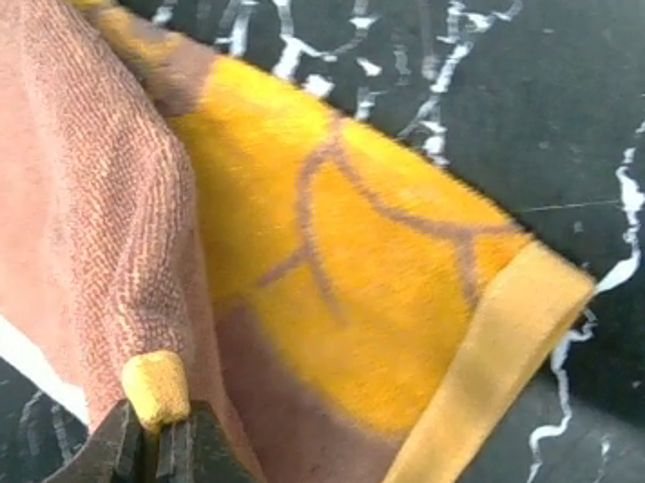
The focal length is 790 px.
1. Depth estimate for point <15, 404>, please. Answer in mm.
288 mm
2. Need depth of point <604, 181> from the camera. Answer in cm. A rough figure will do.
18 cm
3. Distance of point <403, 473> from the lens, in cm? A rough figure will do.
20 cm
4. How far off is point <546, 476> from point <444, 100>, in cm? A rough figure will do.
9 cm
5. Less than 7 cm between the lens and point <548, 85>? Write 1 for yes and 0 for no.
0
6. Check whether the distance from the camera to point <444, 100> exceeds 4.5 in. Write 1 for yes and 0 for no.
1
